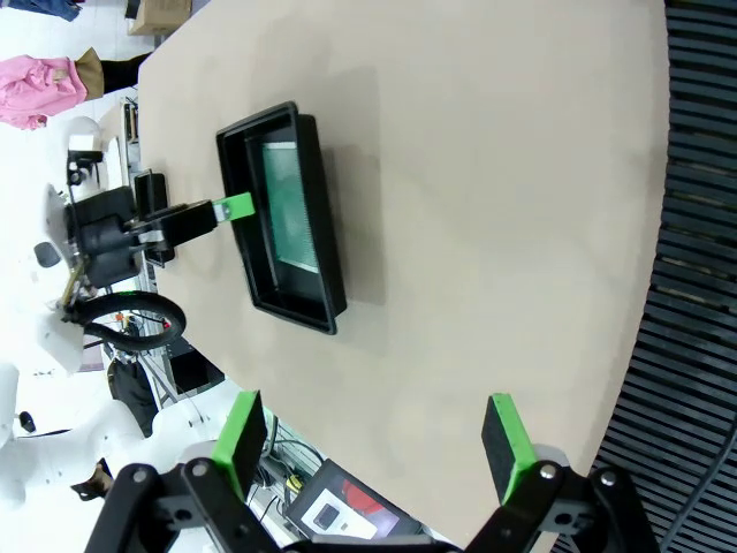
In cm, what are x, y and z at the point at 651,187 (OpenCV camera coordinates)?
(15.1, -5.4, 17.7)

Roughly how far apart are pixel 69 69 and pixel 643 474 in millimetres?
2845

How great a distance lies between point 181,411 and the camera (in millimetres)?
835

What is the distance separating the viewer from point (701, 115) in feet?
0.44

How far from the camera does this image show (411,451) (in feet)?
1.22

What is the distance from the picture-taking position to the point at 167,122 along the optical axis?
0.62 metres

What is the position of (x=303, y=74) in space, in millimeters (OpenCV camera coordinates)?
(-59, -201, 346)

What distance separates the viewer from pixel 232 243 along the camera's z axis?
1.732 feet

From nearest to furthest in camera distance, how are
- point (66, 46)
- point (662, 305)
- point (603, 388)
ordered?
1. point (662, 305)
2. point (603, 388)
3. point (66, 46)

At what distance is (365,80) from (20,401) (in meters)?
3.43

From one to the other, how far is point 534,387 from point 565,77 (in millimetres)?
200

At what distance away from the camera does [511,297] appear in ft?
0.85

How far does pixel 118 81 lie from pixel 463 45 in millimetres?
2699

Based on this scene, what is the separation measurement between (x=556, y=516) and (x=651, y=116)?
0.642 feet

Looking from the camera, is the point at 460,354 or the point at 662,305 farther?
the point at 460,354

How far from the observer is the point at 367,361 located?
0.38 meters

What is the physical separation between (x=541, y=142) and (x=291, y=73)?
0.845 feet

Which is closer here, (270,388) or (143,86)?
(270,388)

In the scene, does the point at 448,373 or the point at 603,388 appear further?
the point at 448,373

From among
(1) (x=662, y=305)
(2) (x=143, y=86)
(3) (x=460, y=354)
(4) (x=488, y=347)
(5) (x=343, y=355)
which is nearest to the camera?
(1) (x=662, y=305)

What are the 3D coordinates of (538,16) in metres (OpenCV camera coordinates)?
(0.102, -0.161, 0.190)

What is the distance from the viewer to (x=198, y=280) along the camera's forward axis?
0.66 metres

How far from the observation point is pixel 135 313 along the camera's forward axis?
5.783 feet
